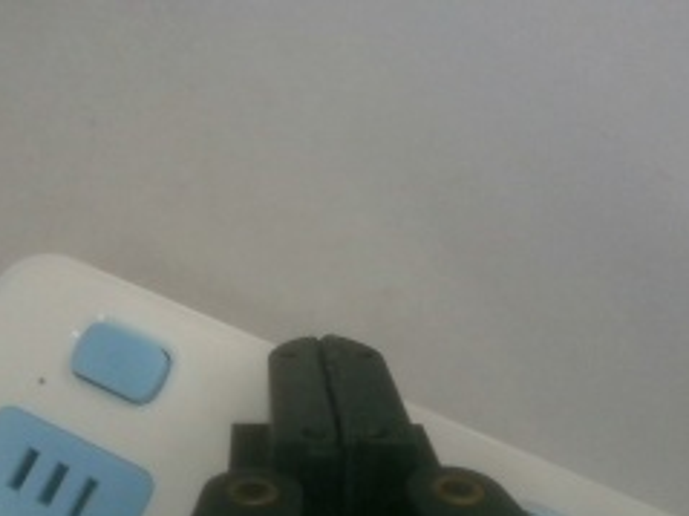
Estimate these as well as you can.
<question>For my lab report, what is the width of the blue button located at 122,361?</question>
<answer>1.2 cm</answer>
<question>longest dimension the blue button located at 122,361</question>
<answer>1.8 cm</answer>
